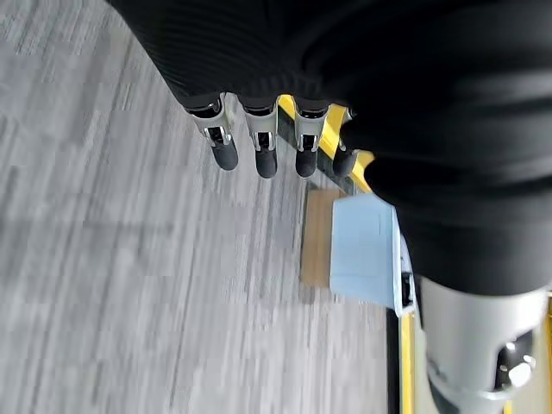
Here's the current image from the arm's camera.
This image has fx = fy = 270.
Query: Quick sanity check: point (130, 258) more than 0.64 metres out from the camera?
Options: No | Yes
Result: No
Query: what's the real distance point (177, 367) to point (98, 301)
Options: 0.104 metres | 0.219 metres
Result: 0.219 metres
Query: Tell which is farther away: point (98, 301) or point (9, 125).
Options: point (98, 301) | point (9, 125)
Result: point (98, 301)
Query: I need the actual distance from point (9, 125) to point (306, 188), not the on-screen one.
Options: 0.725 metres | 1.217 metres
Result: 0.725 metres
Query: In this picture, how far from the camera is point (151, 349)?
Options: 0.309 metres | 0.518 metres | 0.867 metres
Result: 0.518 metres
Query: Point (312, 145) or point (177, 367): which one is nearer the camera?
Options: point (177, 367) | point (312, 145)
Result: point (312, 145)
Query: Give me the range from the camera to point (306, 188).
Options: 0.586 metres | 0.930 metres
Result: 0.930 metres
